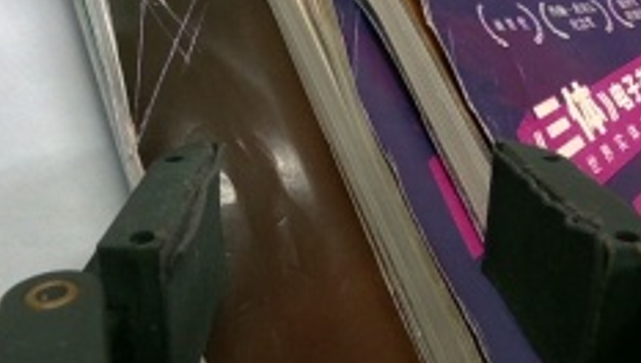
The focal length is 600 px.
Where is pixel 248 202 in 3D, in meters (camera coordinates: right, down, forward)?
(-0.014, 0.004, 0.120)

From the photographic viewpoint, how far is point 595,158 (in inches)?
6.35

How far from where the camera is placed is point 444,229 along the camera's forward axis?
0.417 ft

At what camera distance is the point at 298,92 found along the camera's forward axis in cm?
13.9

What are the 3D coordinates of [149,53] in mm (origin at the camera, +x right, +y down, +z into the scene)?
(-35, -26, 119)

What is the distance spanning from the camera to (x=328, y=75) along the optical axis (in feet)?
0.442

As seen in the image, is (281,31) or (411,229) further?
(281,31)

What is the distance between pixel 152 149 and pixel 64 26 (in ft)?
0.126

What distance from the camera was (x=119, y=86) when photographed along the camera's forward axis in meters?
0.109

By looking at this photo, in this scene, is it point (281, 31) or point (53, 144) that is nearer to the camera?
point (53, 144)

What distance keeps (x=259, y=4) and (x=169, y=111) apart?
4.4 cm

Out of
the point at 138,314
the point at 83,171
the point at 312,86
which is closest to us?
the point at 138,314

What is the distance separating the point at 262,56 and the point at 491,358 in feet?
0.266

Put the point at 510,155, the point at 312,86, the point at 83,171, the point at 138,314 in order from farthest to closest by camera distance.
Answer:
the point at 312,86, the point at 83,171, the point at 510,155, the point at 138,314

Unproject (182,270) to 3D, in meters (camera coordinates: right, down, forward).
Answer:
(-0.017, 0.011, 0.072)

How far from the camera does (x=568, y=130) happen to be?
0.523ft

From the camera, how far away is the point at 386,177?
0.416 ft

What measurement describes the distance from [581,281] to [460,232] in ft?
0.185

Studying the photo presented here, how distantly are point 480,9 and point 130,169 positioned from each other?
0.104 m

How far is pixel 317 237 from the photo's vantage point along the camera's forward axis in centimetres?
12.5

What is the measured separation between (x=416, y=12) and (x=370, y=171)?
4.0 cm

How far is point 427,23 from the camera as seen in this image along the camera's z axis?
0.136m

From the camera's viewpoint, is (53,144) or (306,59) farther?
(306,59)
